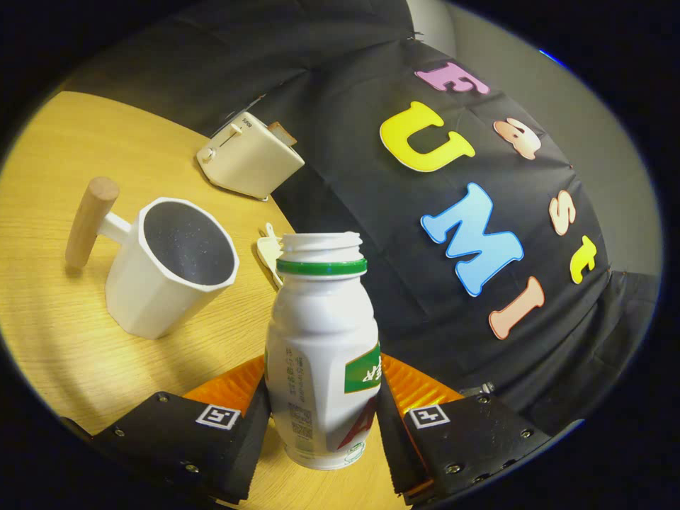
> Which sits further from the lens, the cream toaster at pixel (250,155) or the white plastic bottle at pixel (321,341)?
cream toaster
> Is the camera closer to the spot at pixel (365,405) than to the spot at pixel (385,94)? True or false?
True.
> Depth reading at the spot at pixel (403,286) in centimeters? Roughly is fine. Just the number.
72
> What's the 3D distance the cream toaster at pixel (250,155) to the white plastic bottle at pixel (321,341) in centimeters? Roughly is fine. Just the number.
41
